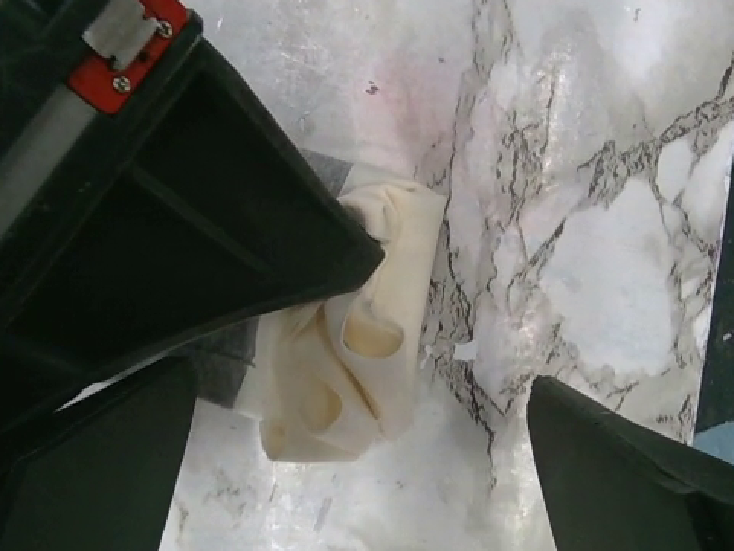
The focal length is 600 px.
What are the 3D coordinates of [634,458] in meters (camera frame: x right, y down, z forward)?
(0.042, 0.029, 0.092)

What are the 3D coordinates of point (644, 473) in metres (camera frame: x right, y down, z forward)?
(0.042, 0.030, 0.087)

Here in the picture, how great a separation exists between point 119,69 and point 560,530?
11.9cm

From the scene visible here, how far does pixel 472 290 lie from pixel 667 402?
0.229 feet

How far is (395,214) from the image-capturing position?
6.68 inches

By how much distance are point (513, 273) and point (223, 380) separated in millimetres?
92

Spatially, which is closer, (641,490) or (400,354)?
(641,490)

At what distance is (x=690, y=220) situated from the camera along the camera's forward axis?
0.176 metres

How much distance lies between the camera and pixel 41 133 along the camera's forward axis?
83 mm

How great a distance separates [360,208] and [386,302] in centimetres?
2.7

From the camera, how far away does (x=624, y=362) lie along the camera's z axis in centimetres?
17.8

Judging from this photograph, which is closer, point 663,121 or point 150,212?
point 150,212

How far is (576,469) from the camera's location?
11.5 cm

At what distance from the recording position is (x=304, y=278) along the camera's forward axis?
147mm

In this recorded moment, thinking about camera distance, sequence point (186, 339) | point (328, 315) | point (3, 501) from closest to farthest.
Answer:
1. point (3, 501)
2. point (186, 339)
3. point (328, 315)

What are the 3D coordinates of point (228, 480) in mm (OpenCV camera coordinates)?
(-43, 64, 183)

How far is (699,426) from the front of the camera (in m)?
0.195

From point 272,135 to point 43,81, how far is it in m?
0.046

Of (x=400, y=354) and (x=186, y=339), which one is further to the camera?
(x=400, y=354)

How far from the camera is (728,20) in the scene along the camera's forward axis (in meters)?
0.172

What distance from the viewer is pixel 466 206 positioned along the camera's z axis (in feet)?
0.580

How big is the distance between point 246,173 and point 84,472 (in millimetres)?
65

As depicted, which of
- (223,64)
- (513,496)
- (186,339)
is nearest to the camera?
(223,64)
